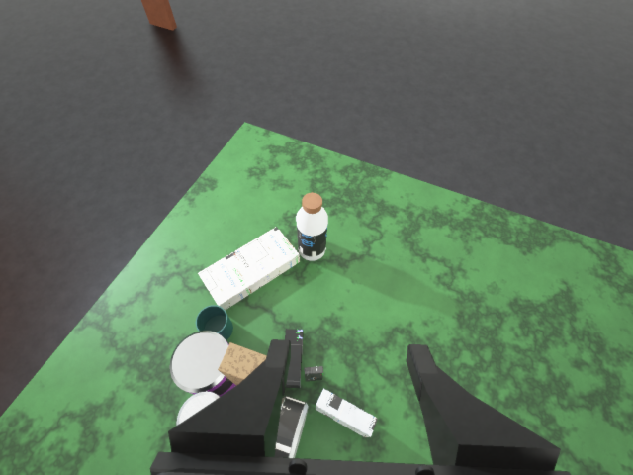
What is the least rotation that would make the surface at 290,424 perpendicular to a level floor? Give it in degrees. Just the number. 75
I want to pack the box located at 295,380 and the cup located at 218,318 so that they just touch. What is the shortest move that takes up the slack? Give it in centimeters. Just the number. 8.6
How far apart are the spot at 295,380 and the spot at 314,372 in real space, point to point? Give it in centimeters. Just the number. 4.6
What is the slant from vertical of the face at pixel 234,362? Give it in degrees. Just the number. 90
